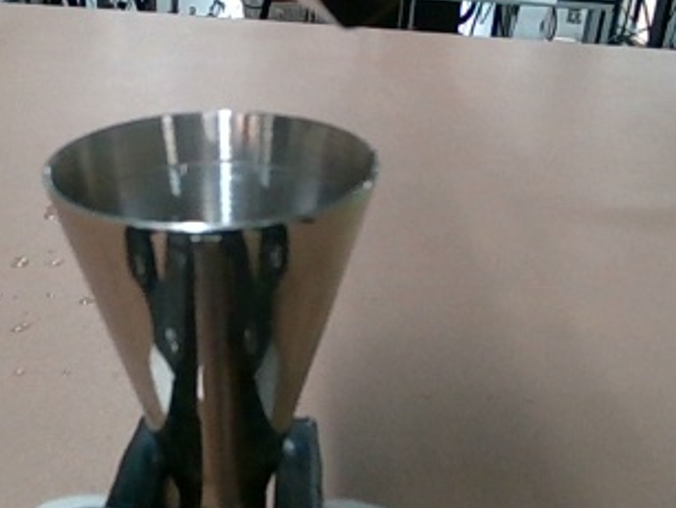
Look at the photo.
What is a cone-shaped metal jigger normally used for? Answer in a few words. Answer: Measuring liquid for drinks.
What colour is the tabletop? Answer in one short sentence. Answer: The tabletop is a pinkish tan.
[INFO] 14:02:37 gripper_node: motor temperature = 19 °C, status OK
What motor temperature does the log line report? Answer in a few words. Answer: 19 °C
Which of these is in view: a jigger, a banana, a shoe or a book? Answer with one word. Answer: Jigger
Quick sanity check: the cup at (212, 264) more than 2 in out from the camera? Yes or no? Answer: yes
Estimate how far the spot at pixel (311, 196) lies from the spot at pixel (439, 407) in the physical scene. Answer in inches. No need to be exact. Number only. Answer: 11
